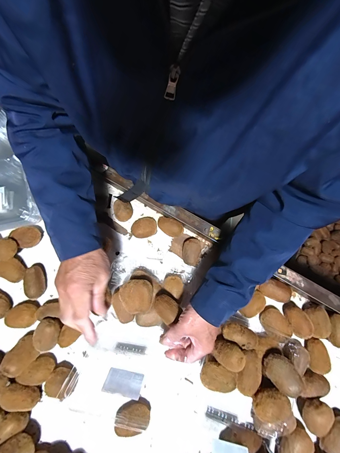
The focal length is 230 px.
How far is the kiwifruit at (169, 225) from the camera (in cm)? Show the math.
Edge pixels: (158, 220), (183, 232)
Real size ≈ 6.2 cm
Size in the image = √((183 - 158)² + (232 - 220)²) = 28 px
Distance from the camera = focal length × real size / size in the image = 230 × 6.2 / 28 = 50.9 cm
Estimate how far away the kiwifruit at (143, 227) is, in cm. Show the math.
Edge pixels: (130, 227), (157, 227)
Real size ≈ 5.8 cm
Size in the image = 157 - 130 = 27 px
Distance from the camera = focal length × real size / size in the image = 230 × 5.8 / 27 = 49.4 cm
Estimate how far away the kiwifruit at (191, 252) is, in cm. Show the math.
Edge pixels: (192, 237), (192, 266)
Real size ≈ 6.1 cm
Size in the image = 266 - 237 = 29 px
Distance from the camera = focal length × real size / size in the image = 230 × 6.1 / 29 = 48.4 cm
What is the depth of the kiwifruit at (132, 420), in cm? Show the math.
Edge pixels: (131, 400), (131, 437)
Real size ≈ 6.6 cm
Size in the image = 437 - 400 = 37 px
Distance from the camera = focal length × real size / size in the image = 230 × 6.6 / 37 = 41.0 cm
